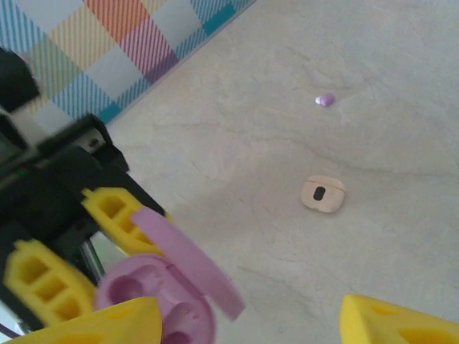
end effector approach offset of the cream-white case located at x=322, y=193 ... 282 millimeters
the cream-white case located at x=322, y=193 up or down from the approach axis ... down
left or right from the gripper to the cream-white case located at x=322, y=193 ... right
